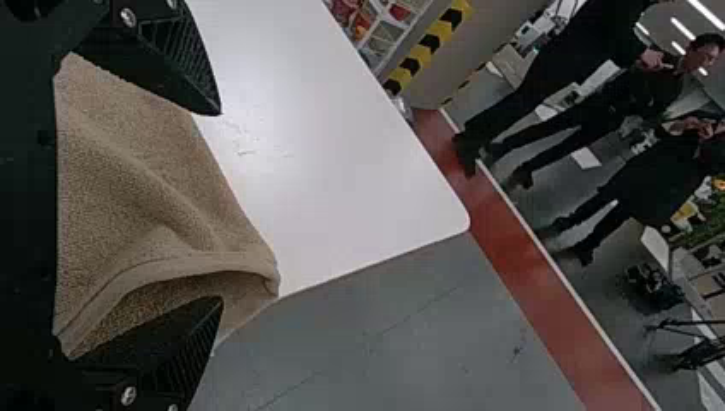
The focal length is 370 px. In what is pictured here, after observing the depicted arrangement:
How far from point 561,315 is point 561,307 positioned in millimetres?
96

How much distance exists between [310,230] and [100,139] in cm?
16.8

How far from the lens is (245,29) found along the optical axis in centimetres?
46.0

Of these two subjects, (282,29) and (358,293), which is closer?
(282,29)

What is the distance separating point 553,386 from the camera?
6.199ft

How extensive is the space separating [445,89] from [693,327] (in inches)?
154.22

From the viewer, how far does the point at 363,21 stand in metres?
1.89

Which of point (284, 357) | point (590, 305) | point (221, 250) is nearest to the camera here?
point (221, 250)

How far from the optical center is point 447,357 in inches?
60.83

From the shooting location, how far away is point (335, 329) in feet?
4.24

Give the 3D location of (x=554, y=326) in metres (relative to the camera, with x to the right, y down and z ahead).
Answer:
(1.152, 0.754, 2.277)

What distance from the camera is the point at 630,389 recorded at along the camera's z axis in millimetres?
2405

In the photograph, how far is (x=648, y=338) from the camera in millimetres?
3153

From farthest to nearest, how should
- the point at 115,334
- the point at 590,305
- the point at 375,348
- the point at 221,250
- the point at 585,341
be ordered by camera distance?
the point at 590,305 > the point at 585,341 > the point at 375,348 > the point at 221,250 > the point at 115,334

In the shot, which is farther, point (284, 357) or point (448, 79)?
point (448, 79)

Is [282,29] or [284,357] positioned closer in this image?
[282,29]

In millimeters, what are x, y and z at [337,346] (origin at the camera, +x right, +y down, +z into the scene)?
(-103, 484, 1258)

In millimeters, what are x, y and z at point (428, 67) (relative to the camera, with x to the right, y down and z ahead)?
(420, -951, 2585)

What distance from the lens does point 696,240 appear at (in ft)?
18.87

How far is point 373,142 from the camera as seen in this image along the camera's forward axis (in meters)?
0.49

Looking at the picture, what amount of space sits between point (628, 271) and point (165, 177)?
15.088 feet

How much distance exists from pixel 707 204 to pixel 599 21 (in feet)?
17.96

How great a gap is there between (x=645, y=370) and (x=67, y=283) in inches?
140.07
